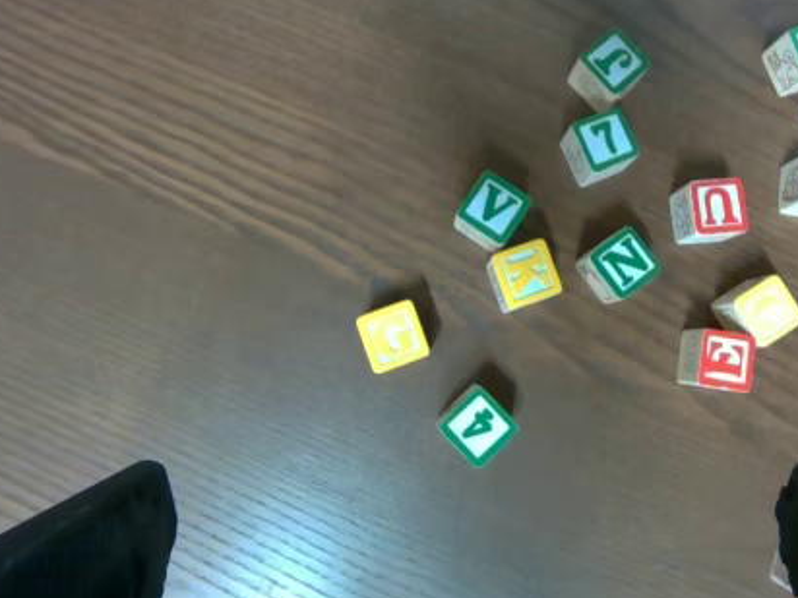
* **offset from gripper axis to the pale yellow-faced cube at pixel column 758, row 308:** right: 6.0 inches; down: 3.5 inches
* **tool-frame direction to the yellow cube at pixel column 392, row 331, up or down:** down
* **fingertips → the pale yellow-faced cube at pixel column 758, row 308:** 11.2 inches
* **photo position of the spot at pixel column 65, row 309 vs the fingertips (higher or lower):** higher
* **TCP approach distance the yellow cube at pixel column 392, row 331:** 8.0 inches
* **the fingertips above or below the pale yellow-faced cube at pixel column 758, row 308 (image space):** below
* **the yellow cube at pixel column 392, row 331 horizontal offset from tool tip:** left: 1.6 inches
